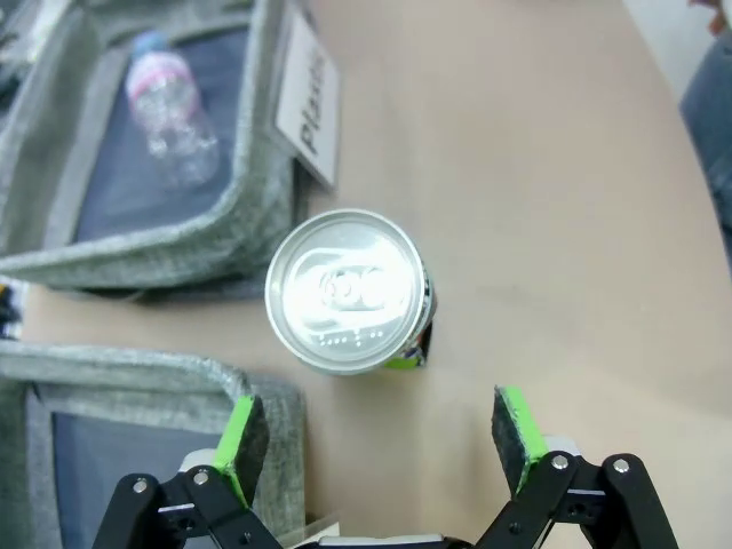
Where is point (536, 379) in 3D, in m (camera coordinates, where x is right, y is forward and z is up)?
(0.104, 0.237, -0.059)

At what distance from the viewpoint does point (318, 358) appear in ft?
0.431

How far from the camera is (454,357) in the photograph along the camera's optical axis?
0.245 meters

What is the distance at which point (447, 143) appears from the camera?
0.292 meters

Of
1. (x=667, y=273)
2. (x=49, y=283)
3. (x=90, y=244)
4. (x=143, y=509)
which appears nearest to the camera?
(x=143, y=509)

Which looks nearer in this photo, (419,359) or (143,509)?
(143,509)

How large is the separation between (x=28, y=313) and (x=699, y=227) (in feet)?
1.837

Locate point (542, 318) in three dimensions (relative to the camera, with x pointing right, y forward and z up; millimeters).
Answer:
(111, 248, -23)

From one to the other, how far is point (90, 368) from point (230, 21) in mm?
331

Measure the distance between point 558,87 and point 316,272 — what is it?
0.298m

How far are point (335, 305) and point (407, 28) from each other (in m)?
0.319

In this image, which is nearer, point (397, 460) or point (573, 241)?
point (397, 460)

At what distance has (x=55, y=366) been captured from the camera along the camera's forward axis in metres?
0.178

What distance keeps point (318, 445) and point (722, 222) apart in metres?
0.366

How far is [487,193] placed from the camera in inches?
10.93

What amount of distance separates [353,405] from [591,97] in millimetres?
316

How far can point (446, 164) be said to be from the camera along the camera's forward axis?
287 millimetres

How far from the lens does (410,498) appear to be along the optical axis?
0.221 metres

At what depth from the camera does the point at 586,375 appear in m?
0.235

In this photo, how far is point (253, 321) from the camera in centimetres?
25.9

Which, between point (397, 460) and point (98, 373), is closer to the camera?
point (98, 373)

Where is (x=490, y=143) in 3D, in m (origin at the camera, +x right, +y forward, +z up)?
(0.091, 0.290, 0.104)

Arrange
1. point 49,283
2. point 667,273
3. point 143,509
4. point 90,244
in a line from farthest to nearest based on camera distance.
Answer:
point 667,273, point 49,283, point 90,244, point 143,509
